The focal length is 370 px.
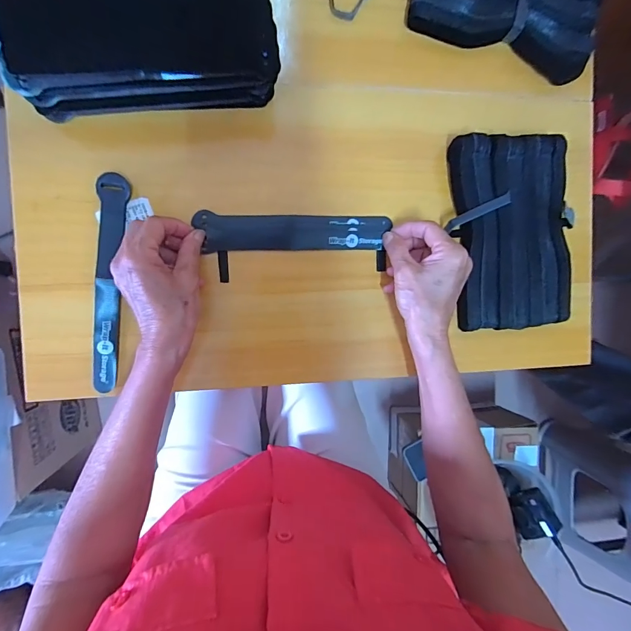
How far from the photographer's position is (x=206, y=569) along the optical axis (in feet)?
0.77

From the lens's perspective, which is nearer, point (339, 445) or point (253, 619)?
point (253, 619)

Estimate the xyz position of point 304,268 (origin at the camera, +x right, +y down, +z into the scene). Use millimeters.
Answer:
(-11, -49, 379)

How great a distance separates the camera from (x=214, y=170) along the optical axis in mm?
357

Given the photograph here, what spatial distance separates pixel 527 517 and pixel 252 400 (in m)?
0.61

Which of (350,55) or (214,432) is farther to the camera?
(214,432)

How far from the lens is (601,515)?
39.94 inches

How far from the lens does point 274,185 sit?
1.199ft

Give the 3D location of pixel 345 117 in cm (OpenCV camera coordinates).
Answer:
(3.1, -20.4, 38.0)

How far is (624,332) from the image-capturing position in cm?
110.0

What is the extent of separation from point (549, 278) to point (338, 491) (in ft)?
1.04

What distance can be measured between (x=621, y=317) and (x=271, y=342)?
1.18 m

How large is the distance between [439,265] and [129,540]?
351mm

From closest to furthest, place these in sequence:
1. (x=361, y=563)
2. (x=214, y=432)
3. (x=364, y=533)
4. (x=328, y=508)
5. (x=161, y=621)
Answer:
(x=161, y=621)
(x=361, y=563)
(x=364, y=533)
(x=328, y=508)
(x=214, y=432)

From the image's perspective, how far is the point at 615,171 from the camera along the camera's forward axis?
0.70 m

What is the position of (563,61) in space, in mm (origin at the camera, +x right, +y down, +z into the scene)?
(258, -265, 385)

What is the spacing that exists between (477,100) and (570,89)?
0.349 feet

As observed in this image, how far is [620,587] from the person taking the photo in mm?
797

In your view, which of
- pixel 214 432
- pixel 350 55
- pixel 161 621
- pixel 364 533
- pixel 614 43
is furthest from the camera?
pixel 614 43

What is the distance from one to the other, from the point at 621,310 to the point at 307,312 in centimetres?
113.8

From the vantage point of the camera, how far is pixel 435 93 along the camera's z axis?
39.4 centimetres

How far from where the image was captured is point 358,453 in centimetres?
48.2

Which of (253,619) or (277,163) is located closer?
(253,619)
